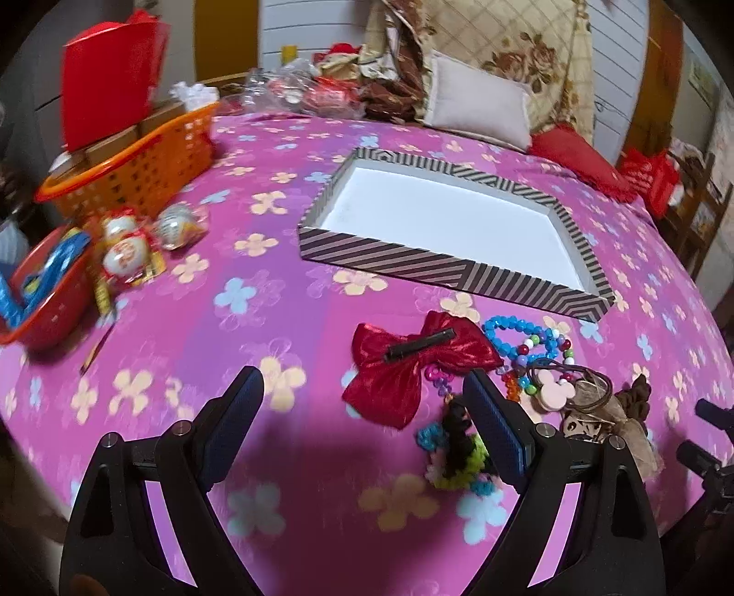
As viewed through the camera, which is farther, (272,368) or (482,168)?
(482,168)

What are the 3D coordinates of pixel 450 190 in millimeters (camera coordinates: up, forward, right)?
(157, 372, 125)

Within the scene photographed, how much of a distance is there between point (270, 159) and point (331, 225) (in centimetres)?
24.1

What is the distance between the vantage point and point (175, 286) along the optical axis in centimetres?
22.6

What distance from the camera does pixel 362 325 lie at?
0.670 ft

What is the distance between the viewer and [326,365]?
0.191 metres

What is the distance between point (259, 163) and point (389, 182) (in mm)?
224

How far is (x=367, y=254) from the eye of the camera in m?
0.237

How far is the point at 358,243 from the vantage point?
0.230m

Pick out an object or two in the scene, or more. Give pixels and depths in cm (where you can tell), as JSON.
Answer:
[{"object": "pink mouse hair tie", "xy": [553, 390]}, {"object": "orange basket", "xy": [138, 179], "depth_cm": 23.9}, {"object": "striped box", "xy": [399, 257], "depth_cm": 23.2}, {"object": "red bowl", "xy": [51, 298]}, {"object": "red bow clip", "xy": [404, 362], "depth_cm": 17.7}, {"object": "red bag", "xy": [110, 78]}]

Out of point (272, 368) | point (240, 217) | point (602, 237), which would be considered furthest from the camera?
point (602, 237)

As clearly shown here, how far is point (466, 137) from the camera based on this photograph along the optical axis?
792mm

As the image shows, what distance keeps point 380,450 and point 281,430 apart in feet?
0.204

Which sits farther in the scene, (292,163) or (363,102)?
(363,102)

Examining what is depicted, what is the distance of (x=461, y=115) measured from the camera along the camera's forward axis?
2.484 feet

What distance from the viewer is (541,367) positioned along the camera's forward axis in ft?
0.608

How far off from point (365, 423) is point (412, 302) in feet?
0.362

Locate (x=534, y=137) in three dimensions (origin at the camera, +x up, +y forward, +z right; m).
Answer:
(0.598, 0.772, 0.630)
